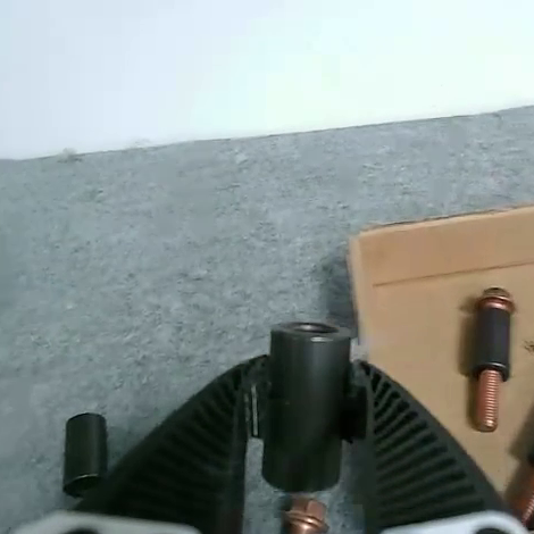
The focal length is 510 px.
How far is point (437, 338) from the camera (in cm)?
26.8
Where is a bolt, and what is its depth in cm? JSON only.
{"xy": [305, 517], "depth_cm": 20.2}
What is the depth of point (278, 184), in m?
0.383
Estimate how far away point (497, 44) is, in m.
0.386
